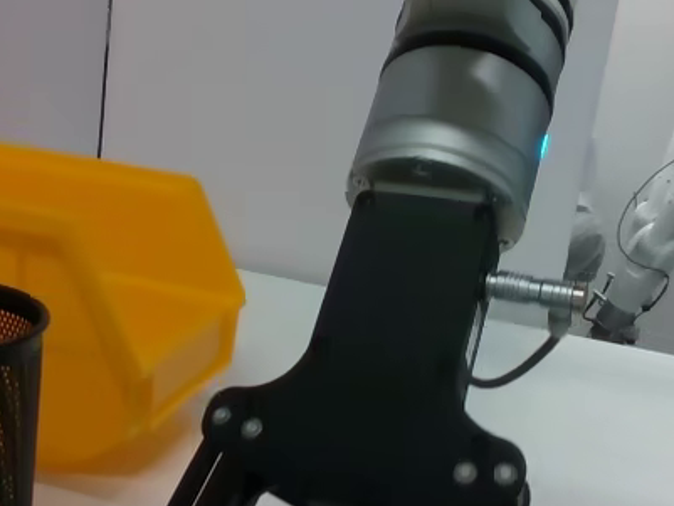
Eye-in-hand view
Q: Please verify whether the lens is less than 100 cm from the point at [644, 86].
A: no
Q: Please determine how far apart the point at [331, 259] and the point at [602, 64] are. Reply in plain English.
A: Roughly 26.3 cm in a straight line.
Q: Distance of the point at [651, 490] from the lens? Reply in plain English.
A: Looks like 52.6 cm.
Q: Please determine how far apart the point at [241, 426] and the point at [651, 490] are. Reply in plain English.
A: Roughly 33.8 cm in a straight line.
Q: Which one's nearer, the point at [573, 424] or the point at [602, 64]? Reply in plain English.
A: Closer: the point at [573, 424]
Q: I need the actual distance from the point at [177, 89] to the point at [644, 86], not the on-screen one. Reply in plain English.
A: My estimate is 180.9 cm.
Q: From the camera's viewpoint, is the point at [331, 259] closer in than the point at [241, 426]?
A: no
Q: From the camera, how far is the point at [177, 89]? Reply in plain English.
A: 85.1 cm or so.
